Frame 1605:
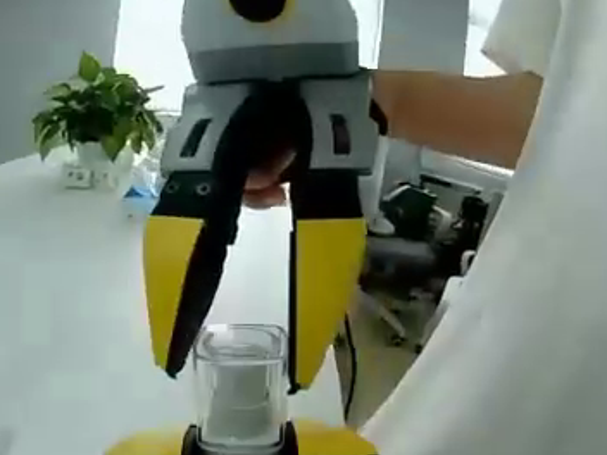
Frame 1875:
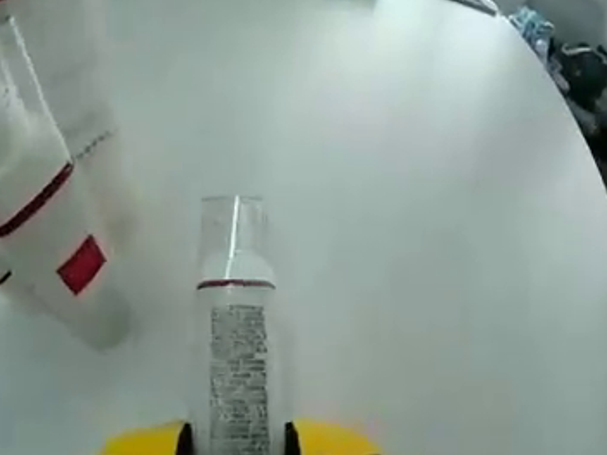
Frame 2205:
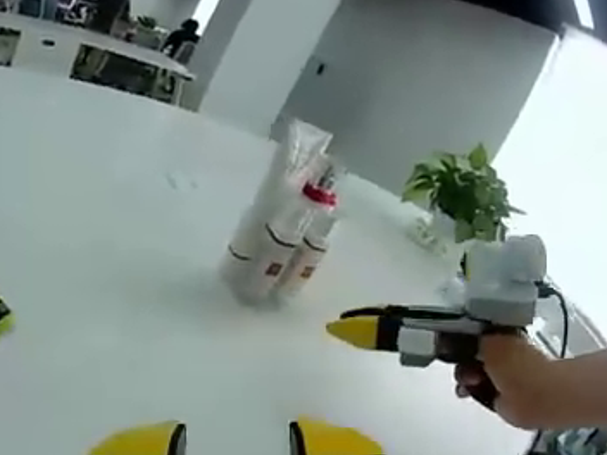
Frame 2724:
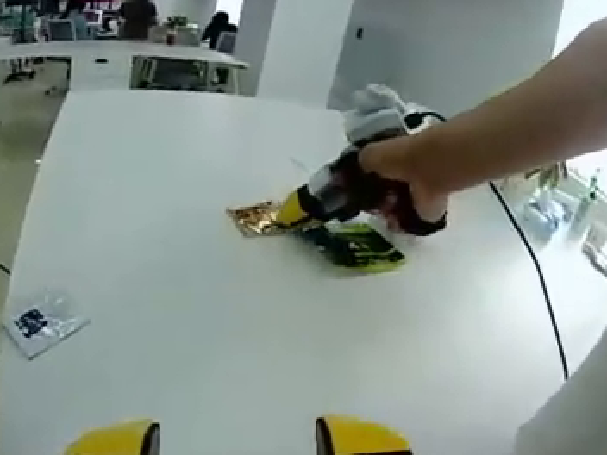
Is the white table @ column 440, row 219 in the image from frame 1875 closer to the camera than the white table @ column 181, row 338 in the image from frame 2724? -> yes
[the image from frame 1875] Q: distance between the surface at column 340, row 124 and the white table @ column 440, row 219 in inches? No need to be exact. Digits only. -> 3
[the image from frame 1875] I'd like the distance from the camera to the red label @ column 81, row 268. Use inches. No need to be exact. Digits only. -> 3
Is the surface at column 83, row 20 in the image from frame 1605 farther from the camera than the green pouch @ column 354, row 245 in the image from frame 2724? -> yes
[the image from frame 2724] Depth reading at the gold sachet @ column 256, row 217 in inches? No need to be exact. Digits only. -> 18
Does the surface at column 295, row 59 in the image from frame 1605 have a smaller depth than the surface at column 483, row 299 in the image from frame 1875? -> yes
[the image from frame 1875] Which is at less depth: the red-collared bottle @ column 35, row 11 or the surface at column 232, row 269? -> red-collared bottle @ column 35, row 11
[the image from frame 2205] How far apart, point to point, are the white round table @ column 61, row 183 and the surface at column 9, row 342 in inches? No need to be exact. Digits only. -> 10
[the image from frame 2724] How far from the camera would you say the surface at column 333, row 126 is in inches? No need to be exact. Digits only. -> 42
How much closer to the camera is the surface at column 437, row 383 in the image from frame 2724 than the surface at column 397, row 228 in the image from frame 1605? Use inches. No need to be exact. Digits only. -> 56
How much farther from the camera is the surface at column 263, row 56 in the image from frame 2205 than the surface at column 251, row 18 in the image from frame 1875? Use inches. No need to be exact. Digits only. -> 92
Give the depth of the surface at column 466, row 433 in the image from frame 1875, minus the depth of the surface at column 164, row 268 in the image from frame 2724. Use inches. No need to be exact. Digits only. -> -8
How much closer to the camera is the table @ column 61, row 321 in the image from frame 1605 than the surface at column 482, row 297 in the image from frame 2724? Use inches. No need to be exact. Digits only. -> 4
